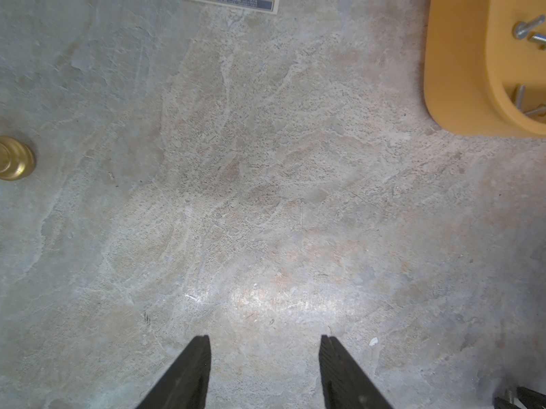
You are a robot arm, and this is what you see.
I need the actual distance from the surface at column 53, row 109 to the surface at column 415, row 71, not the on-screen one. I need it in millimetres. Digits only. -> 280
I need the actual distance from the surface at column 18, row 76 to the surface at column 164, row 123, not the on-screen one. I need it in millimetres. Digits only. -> 102
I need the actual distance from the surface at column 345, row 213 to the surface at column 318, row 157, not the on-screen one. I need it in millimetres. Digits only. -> 51
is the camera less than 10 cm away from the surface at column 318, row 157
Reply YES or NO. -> NO.
